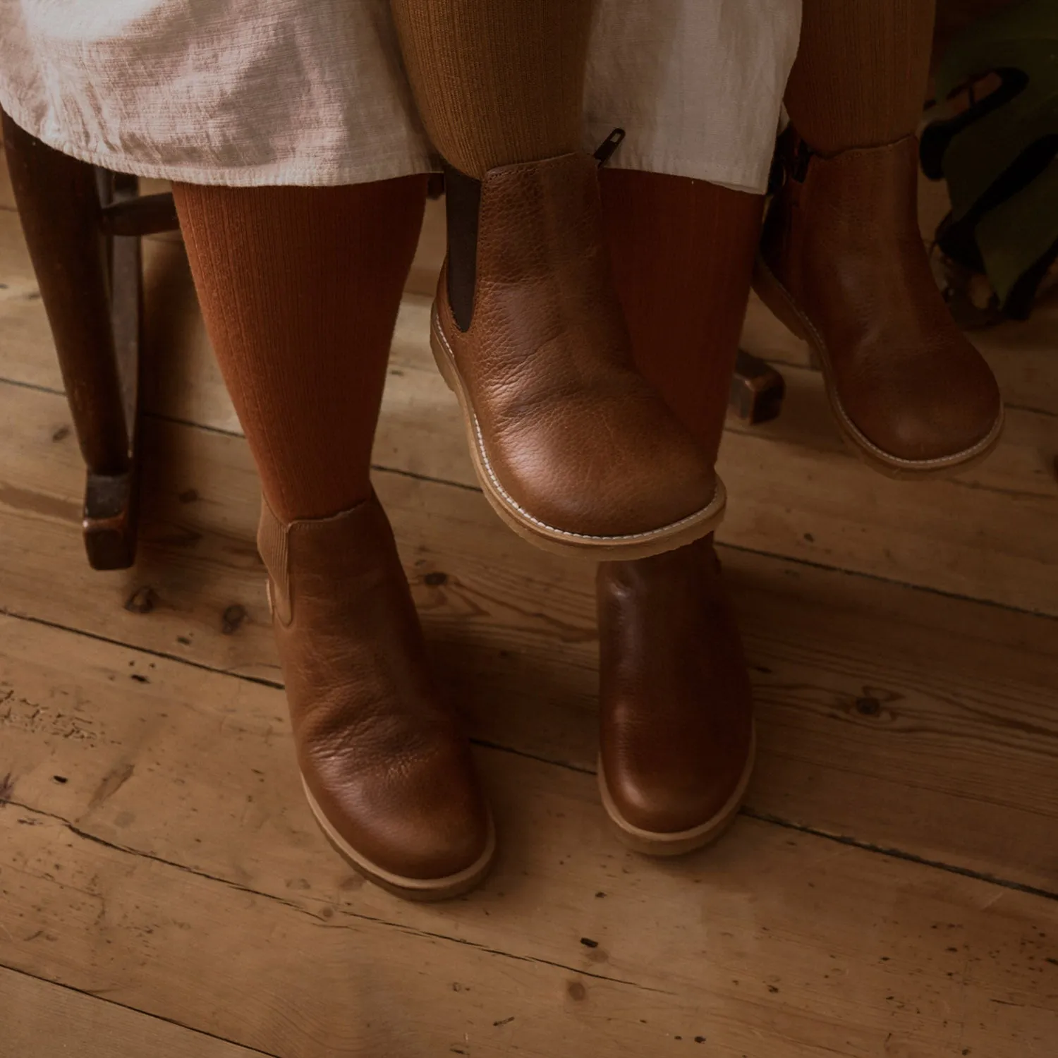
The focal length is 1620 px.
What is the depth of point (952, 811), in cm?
77.6
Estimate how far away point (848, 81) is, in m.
0.68
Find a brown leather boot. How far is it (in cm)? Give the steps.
Location: (558, 374)
Edges: (486, 177), (628, 558)
Size in pixels = √((628 - 486)² + (558 - 177)²) = 407 px
Actual size ≈ 15.7 cm
Distance = focal length × actual size / size in pixels = 1620 × 15.7 / 407 = 62.5 cm
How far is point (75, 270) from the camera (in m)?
0.82
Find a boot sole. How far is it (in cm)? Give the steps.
Location: (552, 533)
Edges: (429, 345), (671, 550)
Size in pixels = √((671 - 429)² + (550 - 345)²) = 317 px
Actual size ≈ 12.2 cm
Distance = focal length × actual size / size in pixels = 1620 × 12.2 / 317 = 62.3 cm
